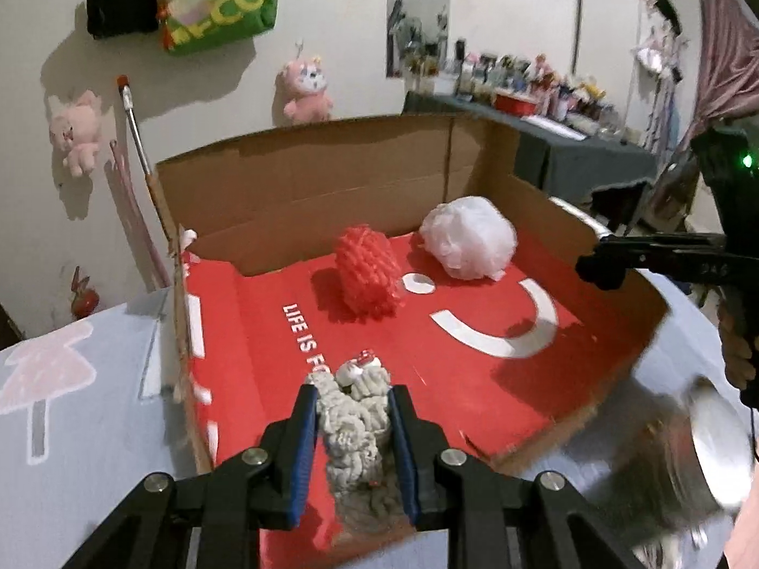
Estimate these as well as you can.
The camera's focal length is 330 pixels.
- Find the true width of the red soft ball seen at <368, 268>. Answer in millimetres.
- 47 mm
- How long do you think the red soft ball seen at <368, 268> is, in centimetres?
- 7.7 cm
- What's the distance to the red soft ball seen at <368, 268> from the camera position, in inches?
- 9.7 in
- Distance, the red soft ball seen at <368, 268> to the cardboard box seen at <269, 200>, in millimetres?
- 111 mm
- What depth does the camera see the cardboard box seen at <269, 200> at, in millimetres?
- 274 mm
